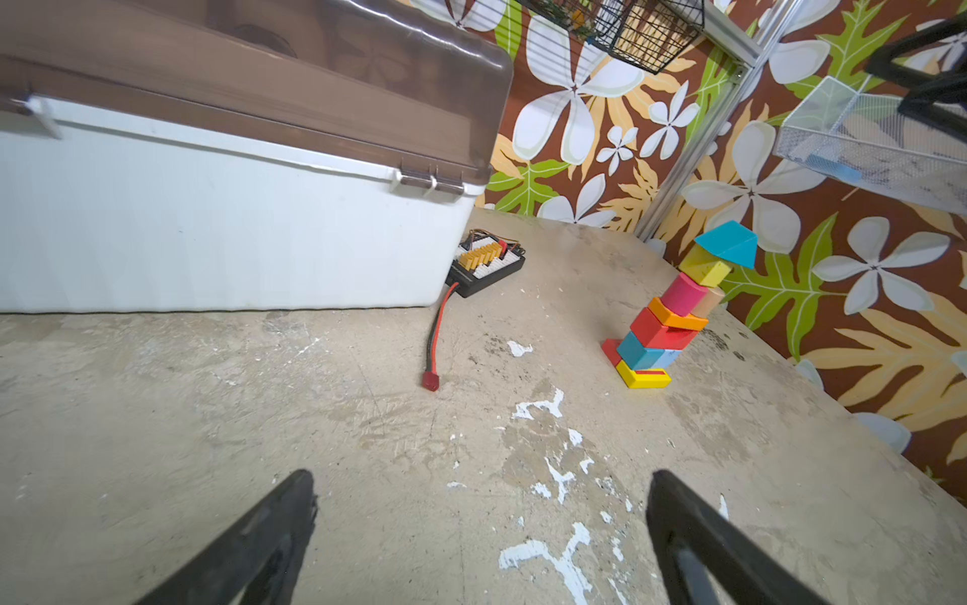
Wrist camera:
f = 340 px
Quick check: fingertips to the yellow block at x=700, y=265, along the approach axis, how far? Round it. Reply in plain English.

Estimated 24 centimeters.

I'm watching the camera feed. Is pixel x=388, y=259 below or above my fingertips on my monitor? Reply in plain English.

In the image, pixel x=388, y=259 is above the fingertips.

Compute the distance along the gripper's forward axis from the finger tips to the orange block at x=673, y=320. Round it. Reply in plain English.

Looks like 23 centimeters.

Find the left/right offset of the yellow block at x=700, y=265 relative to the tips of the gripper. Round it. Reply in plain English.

It comes to 21 centimeters to the right.

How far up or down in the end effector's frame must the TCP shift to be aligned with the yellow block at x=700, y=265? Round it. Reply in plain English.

Go 3 centimeters down.

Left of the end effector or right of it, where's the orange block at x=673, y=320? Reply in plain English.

I'd say right.

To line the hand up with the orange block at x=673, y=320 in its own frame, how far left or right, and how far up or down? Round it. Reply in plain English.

You'd move 20 centimeters to the right and 8 centimeters down.

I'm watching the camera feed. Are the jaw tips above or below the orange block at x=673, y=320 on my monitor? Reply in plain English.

The jaw tips appear below the orange block at x=673, y=320 in the photo.

